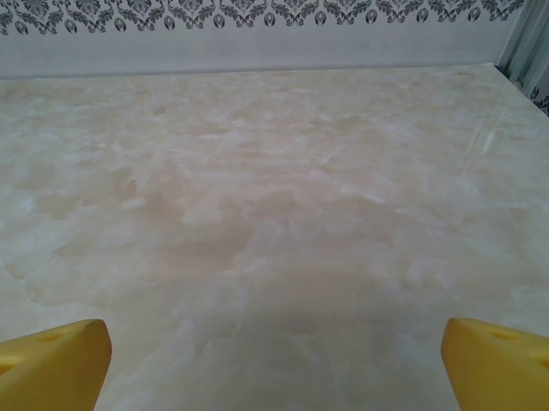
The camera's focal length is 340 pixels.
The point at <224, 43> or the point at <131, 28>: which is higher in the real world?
The point at <131, 28>.

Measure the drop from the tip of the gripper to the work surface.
8.1 centimetres.

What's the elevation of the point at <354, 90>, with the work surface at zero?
0.0 centimetres.

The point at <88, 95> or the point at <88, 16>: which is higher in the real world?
The point at <88, 16>.

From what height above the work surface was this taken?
17.3 centimetres.

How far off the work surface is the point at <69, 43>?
2.3 centimetres.

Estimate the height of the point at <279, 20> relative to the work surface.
4.0 centimetres.

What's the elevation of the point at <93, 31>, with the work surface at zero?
3.6 centimetres.

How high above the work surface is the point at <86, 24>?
4.3 centimetres.

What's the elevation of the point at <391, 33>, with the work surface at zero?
2.3 centimetres.

